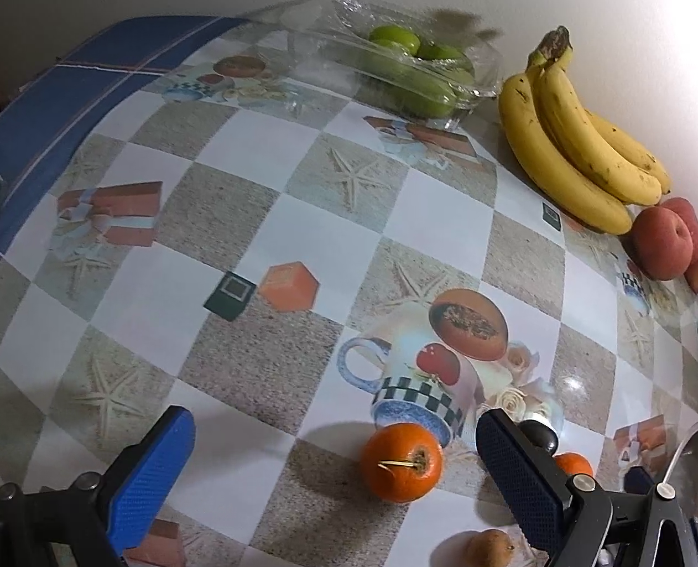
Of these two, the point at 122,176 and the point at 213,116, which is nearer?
the point at 122,176

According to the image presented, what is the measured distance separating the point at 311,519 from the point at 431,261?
15.6 cm

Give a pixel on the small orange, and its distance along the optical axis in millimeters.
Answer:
(402, 462), 118 millimeters

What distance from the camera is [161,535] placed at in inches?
4.42

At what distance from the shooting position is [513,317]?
0.633ft

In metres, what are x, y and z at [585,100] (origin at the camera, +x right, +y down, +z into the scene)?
(0.255, -0.201, 0.261)

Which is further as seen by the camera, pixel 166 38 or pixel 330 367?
pixel 166 38

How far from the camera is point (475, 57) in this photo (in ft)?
0.887

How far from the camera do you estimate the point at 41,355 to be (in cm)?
13.5

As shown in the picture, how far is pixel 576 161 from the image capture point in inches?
8.80

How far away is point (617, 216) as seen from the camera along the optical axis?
0.226 m

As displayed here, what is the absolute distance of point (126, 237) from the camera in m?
0.174

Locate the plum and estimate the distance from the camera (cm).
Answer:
(540, 432), 14.6 cm

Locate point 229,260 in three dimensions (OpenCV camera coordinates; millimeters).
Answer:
(-66, -13, 179)

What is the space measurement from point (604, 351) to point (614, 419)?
51 mm

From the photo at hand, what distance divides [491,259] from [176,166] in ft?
0.711

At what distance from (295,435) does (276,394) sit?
0.022 m

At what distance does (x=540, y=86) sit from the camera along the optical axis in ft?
0.709

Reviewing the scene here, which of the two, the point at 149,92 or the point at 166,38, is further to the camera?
the point at 166,38

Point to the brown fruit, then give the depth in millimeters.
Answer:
(490, 551), 116 millimeters
